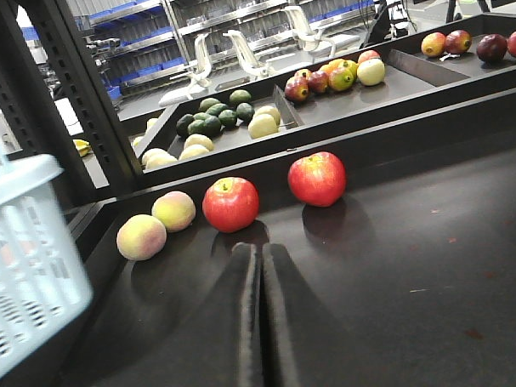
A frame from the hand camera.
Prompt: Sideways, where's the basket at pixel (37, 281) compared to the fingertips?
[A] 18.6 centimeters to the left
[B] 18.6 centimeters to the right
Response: A

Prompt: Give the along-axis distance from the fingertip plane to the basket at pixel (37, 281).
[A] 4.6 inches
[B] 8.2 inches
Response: B

